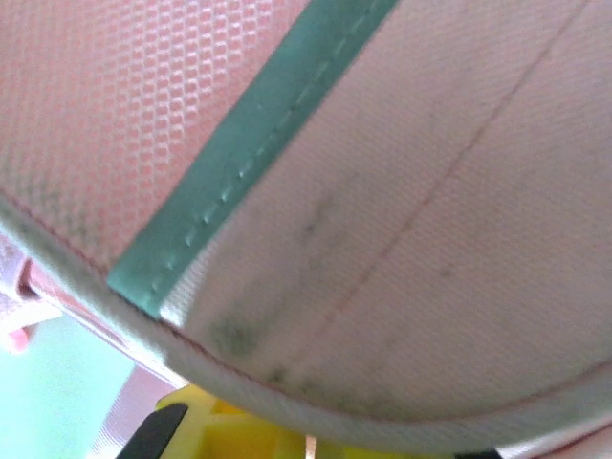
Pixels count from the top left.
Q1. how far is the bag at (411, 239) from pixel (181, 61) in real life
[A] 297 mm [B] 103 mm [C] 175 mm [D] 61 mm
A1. D

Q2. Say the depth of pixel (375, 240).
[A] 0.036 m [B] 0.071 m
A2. B

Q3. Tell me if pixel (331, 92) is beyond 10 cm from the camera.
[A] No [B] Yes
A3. A

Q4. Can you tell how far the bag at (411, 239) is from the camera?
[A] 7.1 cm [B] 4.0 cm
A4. A

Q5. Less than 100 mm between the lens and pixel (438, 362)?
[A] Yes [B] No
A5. A

